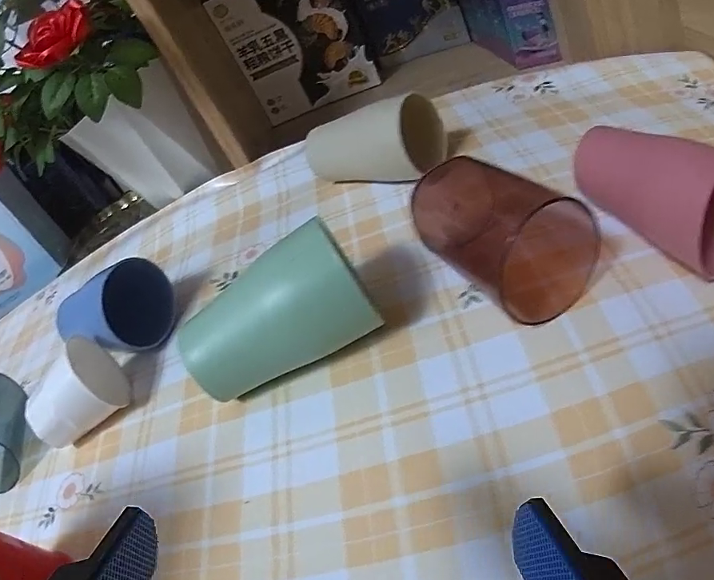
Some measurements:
[INFO] the point at (85, 468) or the point at (176, 123) nearer camera: The point at (85, 468)
[INFO] greater camera distance (the point at (560, 285), the point at (695, 364)): The point at (560, 285)
[INFO] depth to the point at (545, 45): 0.55 metres
[INFO] the point at (695, 364) to the point at (85, 468) dist: 0.38 metres
[INFO] line length the point at (560, 285) to the point at (176, 123): 0.43 metres
